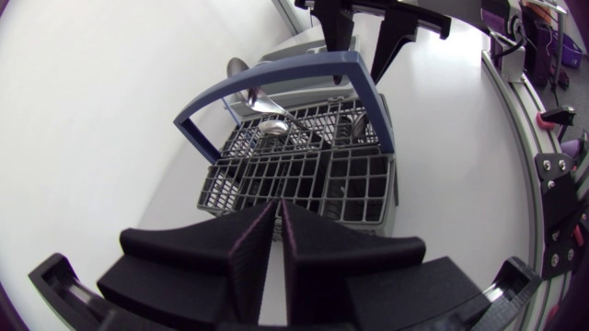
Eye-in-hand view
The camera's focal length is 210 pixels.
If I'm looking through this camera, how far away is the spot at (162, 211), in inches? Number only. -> 19.8
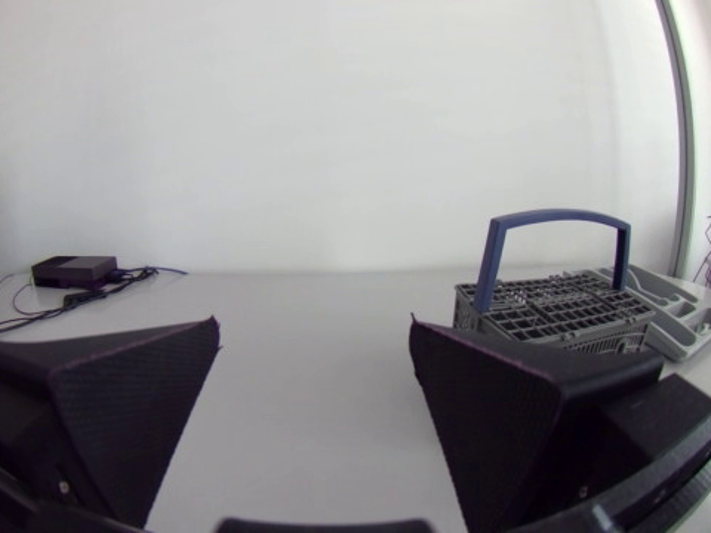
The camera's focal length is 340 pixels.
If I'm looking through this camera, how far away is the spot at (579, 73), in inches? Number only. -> 29.1
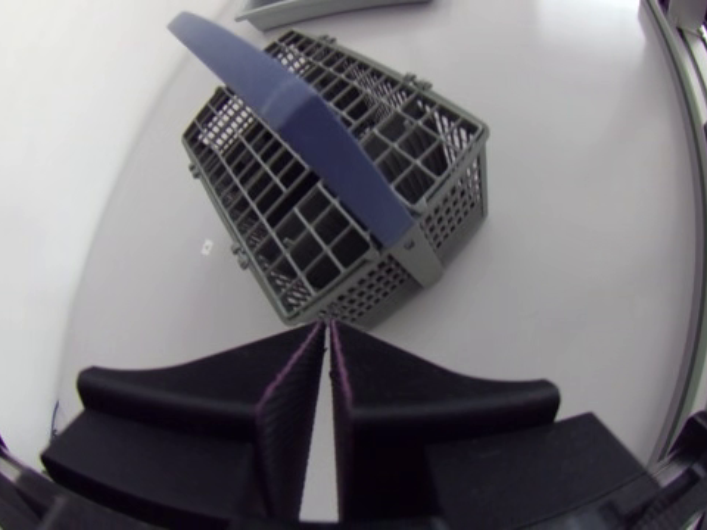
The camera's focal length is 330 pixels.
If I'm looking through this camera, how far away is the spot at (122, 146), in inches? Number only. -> 21.5
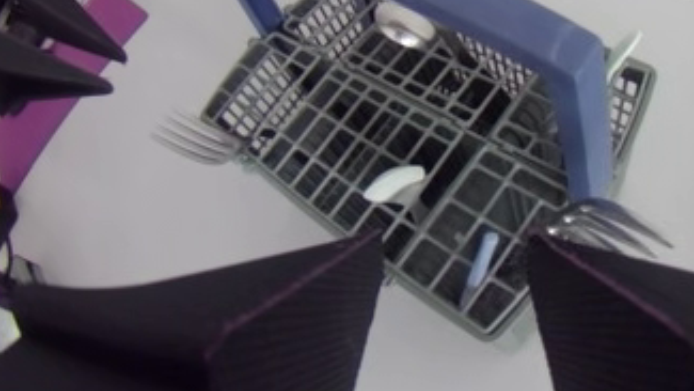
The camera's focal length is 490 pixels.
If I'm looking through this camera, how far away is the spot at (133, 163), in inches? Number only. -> 19.4
